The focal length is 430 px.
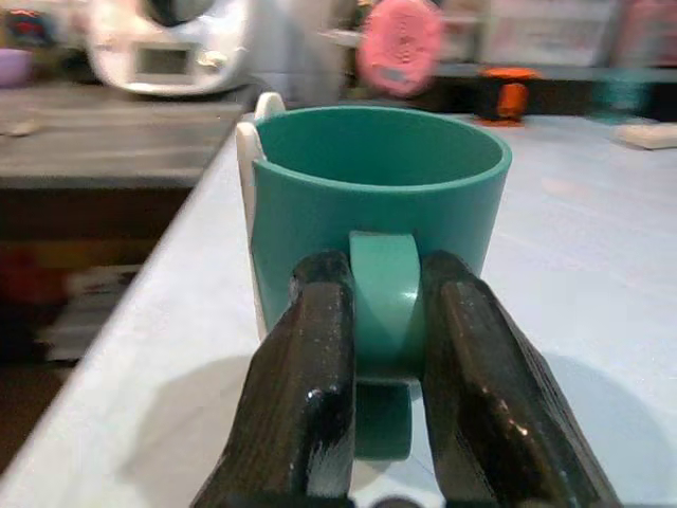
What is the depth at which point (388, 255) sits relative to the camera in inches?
3.55

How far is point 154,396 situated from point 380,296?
163 millimetres

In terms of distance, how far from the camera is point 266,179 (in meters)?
0.106

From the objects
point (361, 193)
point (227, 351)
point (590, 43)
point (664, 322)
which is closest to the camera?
point (361, 193)

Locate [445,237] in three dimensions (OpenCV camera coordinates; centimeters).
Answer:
(2.6, -0.2, 10.4)

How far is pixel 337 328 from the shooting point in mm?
66

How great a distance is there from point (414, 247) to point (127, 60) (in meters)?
0.876

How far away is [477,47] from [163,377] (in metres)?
0.795

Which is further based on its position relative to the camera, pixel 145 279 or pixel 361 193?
pixel 145 279

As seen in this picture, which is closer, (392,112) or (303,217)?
(303,217)

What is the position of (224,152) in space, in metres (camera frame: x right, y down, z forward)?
(-0.141, -0.118, 0.537)

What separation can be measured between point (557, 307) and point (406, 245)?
218 millimetres

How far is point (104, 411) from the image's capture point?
191 mm

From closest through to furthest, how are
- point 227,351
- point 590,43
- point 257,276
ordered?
point 257,276
point 227,351
point 590,43

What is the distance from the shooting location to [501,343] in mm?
63

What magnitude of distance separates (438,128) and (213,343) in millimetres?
161

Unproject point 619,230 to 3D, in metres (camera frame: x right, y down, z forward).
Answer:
(0.246, -0.015, 0.370)

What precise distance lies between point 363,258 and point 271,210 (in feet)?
0.107

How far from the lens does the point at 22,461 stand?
0.167 meters

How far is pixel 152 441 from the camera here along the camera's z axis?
0.178 metres

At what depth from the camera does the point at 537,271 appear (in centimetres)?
30.5

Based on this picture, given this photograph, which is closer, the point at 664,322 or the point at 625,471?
the point at 625,471

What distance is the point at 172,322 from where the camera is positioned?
0.810 ft
